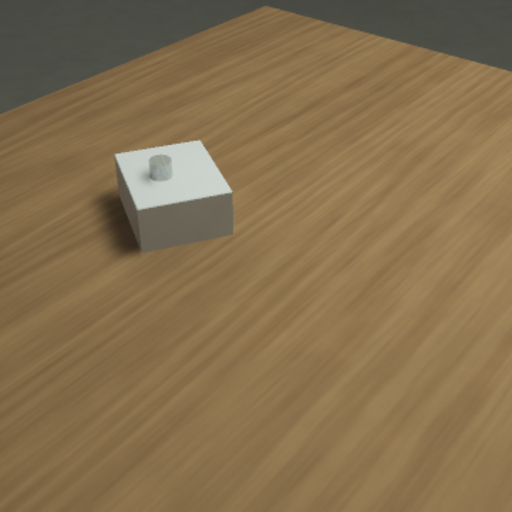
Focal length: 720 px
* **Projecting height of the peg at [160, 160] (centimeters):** 1.0
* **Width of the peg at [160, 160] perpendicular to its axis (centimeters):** 1.3
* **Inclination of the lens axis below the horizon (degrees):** 37
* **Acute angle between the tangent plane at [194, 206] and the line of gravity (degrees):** 1
